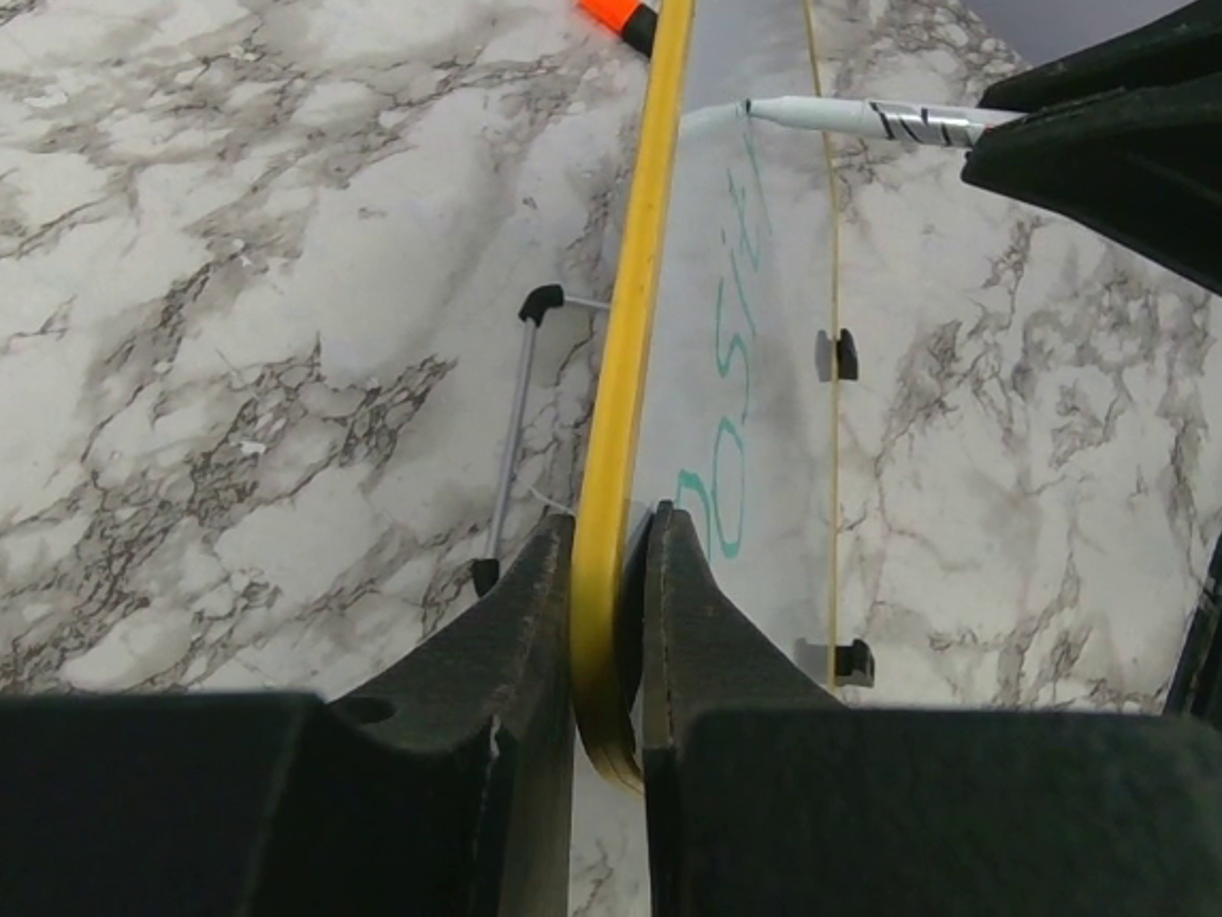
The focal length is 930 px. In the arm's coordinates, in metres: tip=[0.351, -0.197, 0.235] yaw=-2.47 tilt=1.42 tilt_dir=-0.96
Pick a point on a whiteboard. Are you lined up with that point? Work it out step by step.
Whiteboard: pixel (715, 404)
Spot straight below the gripper: (614, 533)
Gap right in the picture: about 0.027 m
Gap up in the picture: about 0.040 m
Picture right, in the arm's axes = (cos(yaw), sin(yaw)) = (cos(-2.47), sin(-2.47)) = (-0.783, -0.622)
Picture up, in the arm's axes = (-sin(yaw), cos(yaw)) = (0.622, -0.783)
Move = gap right * picture right + gap up * picture up = 0.027 * (-0.783, -0.622) + 0.040 * (0.622, -0.783) = (0.004, -0.048) m
New position = tip + move = (0.351, -0.197) + (0.004, -0.048) = (0.355, -0.245) m
Length of the move = sqrt(0.004^2 + (-0.048)^2) = 0.048 m
Lined up (within 0.02 m)? 0.048 >= 0.02, so no
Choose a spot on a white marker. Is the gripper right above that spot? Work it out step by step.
White marker: pixel (873, 118)
Spot straight below the gripper: (614, 533)
Gap right in the picture: about 0.068 m
Gap up in the picture: about 0.126 m
Picture right, in the arm's axes = (cos(yaw), sin(yaw)) = (cos(-2.47), sin(-2.47)) = (-0.783, -0.622)
Picture up, in the arm's axes = (-sin(yaw), cos(yaw)) = (0.622, -0.783)
Move = gap right * picture right + gap up * picture up = 0.068 * (-0.783, -0.622) + 0.126 * (0.622, -0.783) = (0.025, -0.141) m
New position = tip + move = (0.351, -0.197) + (0.025, -0.141) = (0.376, -0.338) m
Length of the move = sqrt(0.025^2 + (-0.141)^2) = 0.143 m
Lined up (within 0.02 m)? 0.143 >= 0.02, so no
